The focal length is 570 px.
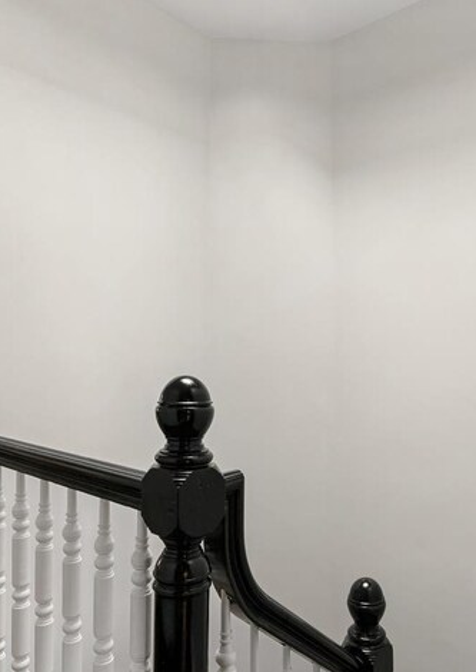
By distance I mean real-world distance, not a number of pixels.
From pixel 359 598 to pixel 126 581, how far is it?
1.12m

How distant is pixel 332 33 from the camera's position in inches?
110

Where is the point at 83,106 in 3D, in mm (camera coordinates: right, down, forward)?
(-569, -860, 2297)

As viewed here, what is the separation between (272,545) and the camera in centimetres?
268

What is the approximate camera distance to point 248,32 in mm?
2786

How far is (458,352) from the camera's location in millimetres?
2341

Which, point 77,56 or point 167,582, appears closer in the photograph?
point 167,582

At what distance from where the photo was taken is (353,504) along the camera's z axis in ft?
8.78

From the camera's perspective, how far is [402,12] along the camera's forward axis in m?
2.60

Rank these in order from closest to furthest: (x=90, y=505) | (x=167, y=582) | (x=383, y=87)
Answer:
1. (x=167, y=582)
2. (x=90, y=505)
3. (x=383, y=87)

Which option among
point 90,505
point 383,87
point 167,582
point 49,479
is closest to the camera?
point 167,582

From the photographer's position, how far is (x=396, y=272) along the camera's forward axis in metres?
2.57

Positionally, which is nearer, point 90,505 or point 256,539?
point 90,505

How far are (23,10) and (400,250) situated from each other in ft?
5.58

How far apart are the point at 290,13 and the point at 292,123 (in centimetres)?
45

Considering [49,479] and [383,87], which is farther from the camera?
[383,87]

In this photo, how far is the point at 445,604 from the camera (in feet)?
7.64

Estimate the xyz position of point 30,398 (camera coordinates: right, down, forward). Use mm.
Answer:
(-711, 226, 2071)

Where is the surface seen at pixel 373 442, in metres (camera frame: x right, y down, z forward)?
(0.65, 0.51, 2.62)

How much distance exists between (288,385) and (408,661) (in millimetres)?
1359

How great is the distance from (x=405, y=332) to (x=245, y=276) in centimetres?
79

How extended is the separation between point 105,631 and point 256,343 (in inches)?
67.3

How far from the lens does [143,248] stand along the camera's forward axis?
2.49m
